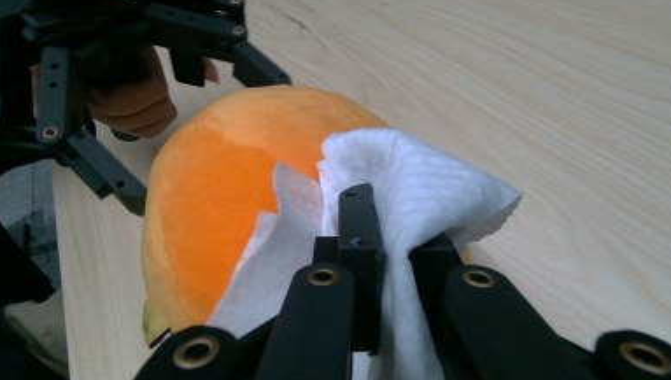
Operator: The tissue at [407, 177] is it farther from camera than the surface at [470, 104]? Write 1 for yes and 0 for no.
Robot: 0
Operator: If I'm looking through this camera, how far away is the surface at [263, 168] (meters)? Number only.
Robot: 0.118
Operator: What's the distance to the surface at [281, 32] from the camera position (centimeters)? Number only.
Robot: 39.1
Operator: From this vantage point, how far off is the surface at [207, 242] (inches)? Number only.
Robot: 4.7
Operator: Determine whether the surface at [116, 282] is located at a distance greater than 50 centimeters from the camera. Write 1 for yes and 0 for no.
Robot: 0
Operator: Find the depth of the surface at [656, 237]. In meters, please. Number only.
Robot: 0.179
